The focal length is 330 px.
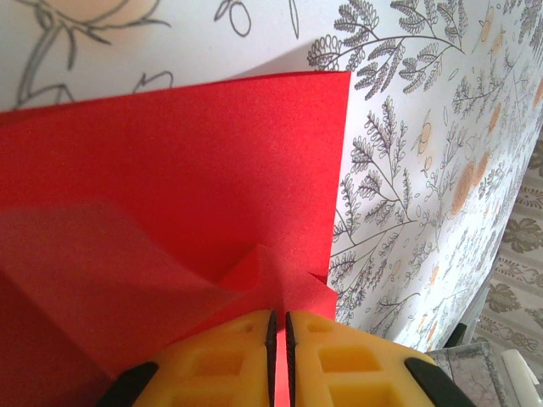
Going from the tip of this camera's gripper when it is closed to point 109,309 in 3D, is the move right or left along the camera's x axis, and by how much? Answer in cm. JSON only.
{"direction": "left", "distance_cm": 3.0}

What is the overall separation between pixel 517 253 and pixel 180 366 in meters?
0.693

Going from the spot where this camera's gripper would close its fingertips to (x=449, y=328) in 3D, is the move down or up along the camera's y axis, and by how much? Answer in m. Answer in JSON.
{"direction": "down", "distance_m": 0.120}

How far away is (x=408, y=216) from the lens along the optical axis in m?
0.159

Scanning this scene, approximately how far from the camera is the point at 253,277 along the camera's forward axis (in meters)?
0.080

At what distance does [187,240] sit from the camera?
0.065m

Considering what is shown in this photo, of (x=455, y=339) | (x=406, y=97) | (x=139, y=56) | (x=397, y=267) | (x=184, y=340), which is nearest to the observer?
(x=139, y=56)

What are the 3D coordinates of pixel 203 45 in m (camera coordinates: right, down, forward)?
(-0.012, -0.027, 0.055)

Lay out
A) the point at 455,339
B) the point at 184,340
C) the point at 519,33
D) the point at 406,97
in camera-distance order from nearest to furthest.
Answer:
the point at 184,340 < the point at 406,97 < the point at 519,33 < the point at 455,339

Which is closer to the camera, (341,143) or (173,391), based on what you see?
(173,391)

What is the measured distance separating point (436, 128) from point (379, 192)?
0.051m

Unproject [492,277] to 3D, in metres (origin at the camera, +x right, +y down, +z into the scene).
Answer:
(0.418, 0.141, 0.627)

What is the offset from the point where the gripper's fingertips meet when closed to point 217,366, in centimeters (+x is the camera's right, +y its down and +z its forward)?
(-1.4, 0.0, -2.5)

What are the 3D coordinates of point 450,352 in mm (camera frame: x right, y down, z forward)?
(60, 51, 112)

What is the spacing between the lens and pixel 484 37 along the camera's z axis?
0.530 feet

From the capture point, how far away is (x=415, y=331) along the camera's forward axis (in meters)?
0.258

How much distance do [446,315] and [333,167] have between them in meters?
0.337

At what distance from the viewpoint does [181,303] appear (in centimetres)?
6.7

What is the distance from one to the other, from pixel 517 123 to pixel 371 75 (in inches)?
11.49

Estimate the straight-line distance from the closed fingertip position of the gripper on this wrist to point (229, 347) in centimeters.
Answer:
2.7

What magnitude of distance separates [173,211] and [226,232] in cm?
1.4

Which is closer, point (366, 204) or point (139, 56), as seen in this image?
point (139, 56)

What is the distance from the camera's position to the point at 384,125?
11.2 cm

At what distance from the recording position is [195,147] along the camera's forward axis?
5.9cm

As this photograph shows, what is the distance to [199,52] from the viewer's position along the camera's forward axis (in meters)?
0.055

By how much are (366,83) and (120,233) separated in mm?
78

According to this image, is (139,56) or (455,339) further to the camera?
(455,339)
